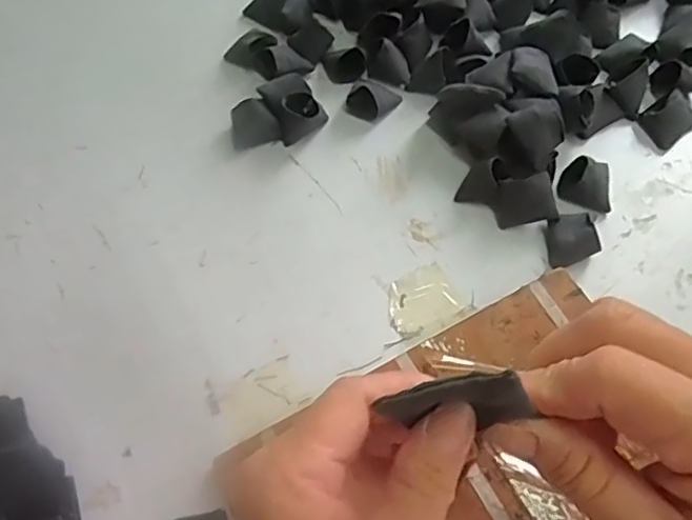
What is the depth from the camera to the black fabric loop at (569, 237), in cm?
44.1
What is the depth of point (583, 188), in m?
0.45
